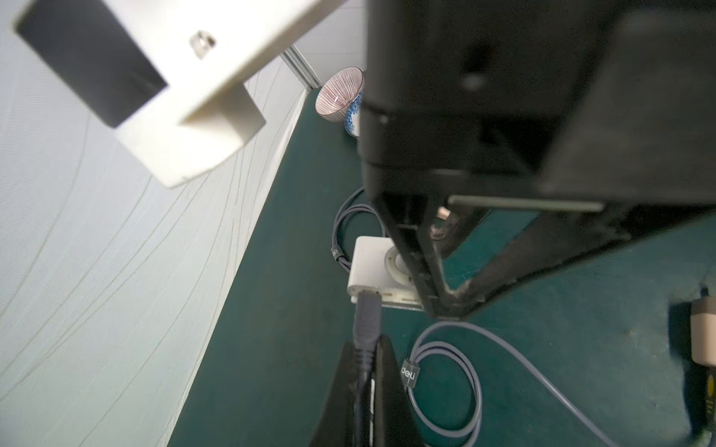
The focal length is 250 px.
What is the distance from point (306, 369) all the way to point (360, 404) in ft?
1.059

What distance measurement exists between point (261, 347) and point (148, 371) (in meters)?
0.204

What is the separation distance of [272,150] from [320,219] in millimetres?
268

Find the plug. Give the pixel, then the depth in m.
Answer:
(366, 316), 0.089 m

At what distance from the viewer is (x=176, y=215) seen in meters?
0.459

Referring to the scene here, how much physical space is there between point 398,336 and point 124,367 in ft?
1.452

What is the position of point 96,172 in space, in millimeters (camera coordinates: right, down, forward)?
(-384, -60, 373)

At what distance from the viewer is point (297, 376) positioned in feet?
1.172

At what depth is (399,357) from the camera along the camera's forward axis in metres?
0.297

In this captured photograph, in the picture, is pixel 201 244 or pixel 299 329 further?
pixel 201 244

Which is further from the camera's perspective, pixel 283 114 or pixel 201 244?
pixel 283 114

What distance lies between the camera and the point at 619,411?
0.646 feet

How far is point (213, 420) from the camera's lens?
404mm

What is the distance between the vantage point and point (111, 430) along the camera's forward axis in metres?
0.390

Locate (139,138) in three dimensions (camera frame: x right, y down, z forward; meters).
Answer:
(-0.053, -0.018, 0.062)

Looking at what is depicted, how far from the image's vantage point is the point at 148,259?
1.399 feet

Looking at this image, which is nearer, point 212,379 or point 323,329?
point 323,329

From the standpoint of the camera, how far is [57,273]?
13.52 inches
